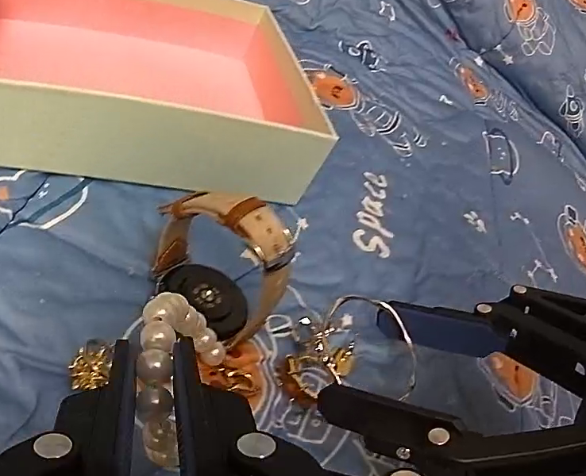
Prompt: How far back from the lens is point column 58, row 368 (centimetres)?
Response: I'd say 14.9cm.

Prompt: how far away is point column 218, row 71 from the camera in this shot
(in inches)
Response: The depth is 12.8in.

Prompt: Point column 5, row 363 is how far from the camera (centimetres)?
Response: It's about 13.9cm away.

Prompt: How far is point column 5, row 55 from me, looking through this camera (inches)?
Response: Estimated at 9.5in.

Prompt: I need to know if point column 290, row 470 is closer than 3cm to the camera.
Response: nope

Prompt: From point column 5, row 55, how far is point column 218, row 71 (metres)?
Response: Best guess: 0.145m.

